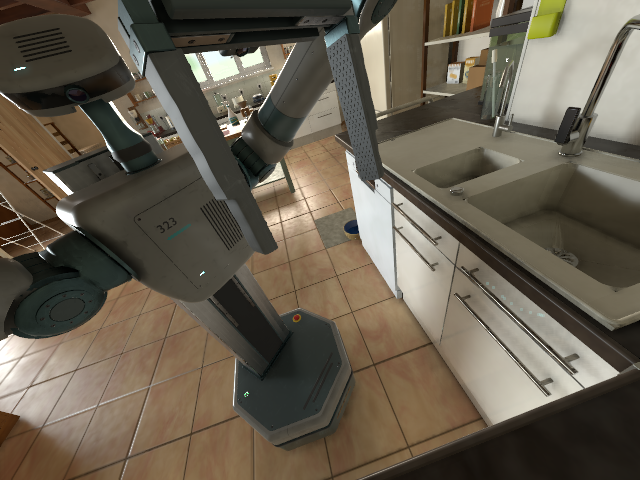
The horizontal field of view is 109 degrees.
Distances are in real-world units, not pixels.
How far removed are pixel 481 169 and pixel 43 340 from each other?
347.8 cm

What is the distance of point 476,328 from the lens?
0.717 metres

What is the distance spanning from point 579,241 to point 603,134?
38.6 cm

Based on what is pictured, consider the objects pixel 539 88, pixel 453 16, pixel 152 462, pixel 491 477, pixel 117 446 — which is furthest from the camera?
pixel 453 16

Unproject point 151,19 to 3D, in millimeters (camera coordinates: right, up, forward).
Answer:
(-78, 101, 105)

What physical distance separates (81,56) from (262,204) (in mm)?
2722

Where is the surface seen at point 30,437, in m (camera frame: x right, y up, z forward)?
(-1.752, -1.195, 1.375)

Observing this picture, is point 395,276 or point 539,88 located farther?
point 395,276

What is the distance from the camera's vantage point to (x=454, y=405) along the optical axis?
40.06 inches

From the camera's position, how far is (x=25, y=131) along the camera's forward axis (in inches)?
140.24

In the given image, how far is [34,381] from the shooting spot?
168.9 cm

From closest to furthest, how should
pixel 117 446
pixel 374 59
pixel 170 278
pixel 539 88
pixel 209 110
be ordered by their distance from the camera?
pixel 209 110, pixel 170 278, pixel 539 88, pixel 117 446, pixel 374 59

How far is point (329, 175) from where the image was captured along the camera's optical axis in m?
3.160

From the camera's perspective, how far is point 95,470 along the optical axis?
1.163m

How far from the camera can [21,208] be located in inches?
175.10

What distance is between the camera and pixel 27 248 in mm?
3873

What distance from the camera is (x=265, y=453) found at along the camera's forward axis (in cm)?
105.0

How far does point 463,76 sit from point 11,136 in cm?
598.3

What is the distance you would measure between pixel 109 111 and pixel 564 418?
800mm

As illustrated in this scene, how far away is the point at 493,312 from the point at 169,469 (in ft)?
5.157

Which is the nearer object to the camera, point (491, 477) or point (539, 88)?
point (491, 477)

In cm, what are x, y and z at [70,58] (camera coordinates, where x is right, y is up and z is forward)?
(-33.1, 24.1, 30.2)

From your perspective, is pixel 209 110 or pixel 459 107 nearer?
pixel 209 110
